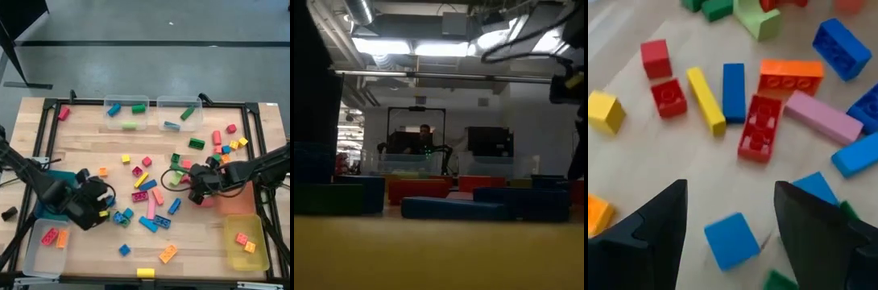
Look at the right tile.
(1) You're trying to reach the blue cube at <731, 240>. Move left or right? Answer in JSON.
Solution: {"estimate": "right"}
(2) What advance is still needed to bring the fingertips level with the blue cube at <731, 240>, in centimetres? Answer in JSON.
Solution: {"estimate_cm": 5.0}
